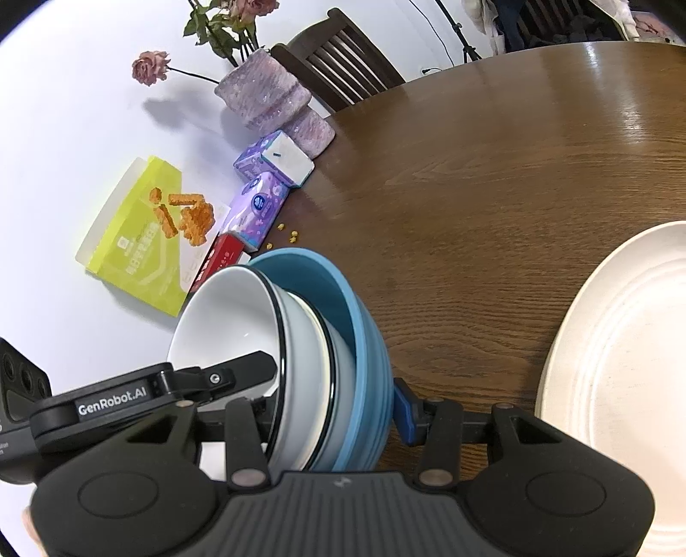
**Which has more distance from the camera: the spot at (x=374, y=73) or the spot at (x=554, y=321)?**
the spot at (x=374, y=73)

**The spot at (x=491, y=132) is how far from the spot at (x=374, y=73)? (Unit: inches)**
~31.5 inches

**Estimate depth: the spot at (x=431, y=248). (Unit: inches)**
~11.2 inches

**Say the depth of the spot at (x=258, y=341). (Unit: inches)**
~6.6 inches

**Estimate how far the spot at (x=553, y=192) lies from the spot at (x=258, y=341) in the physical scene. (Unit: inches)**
~10.6 inches

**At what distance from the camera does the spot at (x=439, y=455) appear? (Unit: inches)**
~2.6 inches

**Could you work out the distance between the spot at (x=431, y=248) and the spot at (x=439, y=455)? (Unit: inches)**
~9.7 inches

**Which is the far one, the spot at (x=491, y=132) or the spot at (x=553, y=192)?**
the spot at (x=491, y=132)

